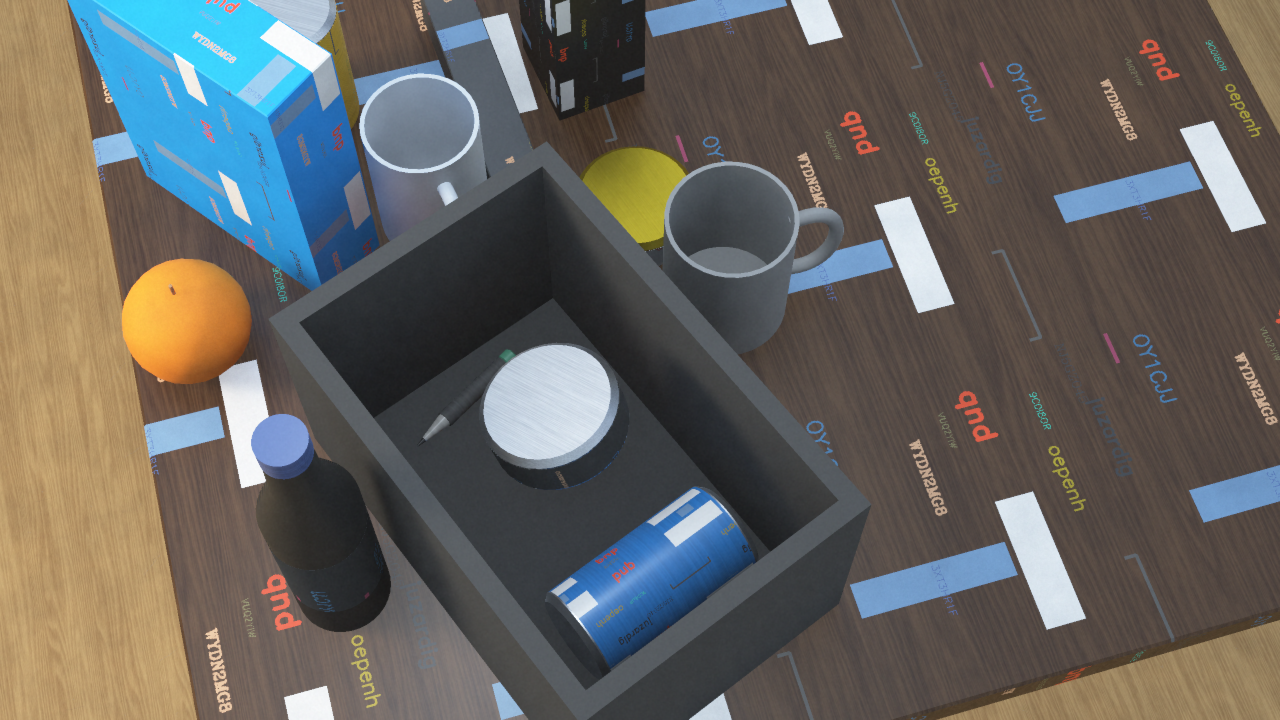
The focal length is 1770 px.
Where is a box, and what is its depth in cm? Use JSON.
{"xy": [238, 125], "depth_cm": 106.0}
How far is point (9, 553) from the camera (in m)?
2.110
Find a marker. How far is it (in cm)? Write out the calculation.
Location: (466, 397)
Edges: (417, 445), (514, 353)
Size in pixels = √((514 - 417)² + (445 - 353)²) = 134 px
Physical size ≈ 9.0 cm
Distance from the camera = focal length × physical size / size in pixels = 1770 × 9.0 / 134 = 118.9 cm
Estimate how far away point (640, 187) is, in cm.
122.0
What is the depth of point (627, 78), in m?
1.275
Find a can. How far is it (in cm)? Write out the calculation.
Location: (554, 416)
Edges: (518, 354), (592, 477)
Size in pixels = √((592 - 518)² + (477 - 354)²) = 144 px
Physical size ≈ 8.8 cm
Distance from the camera = focal length × physical size / size in pixels = 1770 × 8.8 / 144 = 108.2 cm
